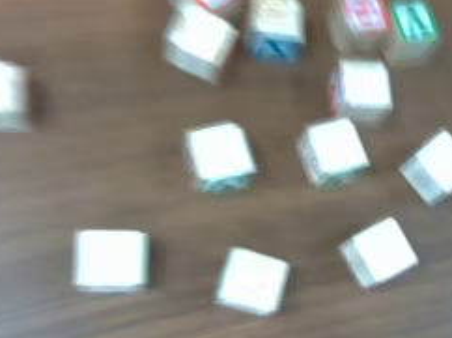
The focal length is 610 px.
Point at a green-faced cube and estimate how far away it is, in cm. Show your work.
Pixel: (217, 142)
Opposite edges: (190, 168), (249, 149)
Span in the image = √((249 − 190)² + (168 − 149)²) = 62 px
Actual span ≈ 3.7 cm
Depth = focal length × actual span ÷ span in the image = 610 × 3.7 ÷ 62 = 36.4 cm
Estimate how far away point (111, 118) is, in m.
0.395
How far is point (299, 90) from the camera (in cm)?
42.8
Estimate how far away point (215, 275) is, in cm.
37.6
